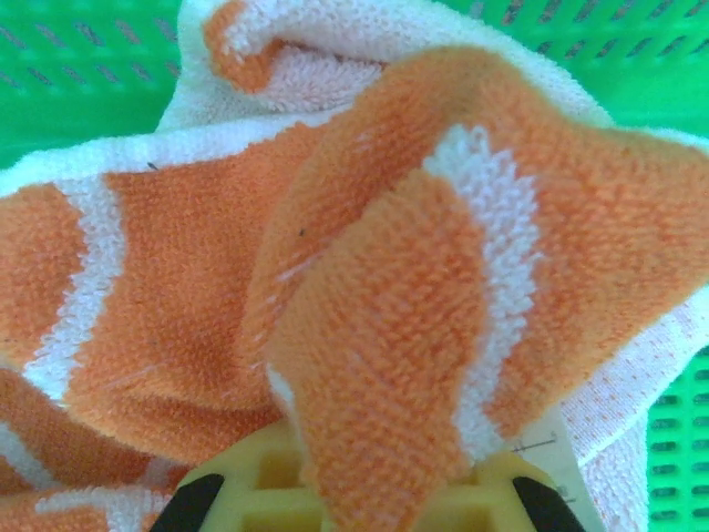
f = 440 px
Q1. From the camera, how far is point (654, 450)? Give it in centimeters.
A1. approximately 12 cm

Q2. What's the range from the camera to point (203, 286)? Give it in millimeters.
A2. approximately 84 mm

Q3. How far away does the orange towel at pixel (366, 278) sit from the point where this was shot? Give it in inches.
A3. approximately 2 in

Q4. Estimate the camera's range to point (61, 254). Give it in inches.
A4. approximately 3 in

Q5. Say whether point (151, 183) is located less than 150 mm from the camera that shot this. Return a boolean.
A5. true

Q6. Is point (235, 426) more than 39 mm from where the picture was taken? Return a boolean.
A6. true

